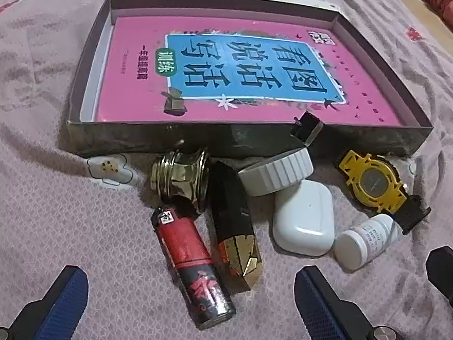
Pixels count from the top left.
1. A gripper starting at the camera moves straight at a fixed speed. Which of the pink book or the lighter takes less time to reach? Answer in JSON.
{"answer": "the lighter"}
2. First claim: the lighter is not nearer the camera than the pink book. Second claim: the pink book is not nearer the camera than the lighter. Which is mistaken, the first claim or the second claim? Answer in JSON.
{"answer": "the first claim"}
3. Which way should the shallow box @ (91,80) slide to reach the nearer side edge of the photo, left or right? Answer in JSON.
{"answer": "left"}
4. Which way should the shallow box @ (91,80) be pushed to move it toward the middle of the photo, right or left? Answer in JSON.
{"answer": "right"}
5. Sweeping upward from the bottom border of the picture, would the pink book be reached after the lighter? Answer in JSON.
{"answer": "yes"}
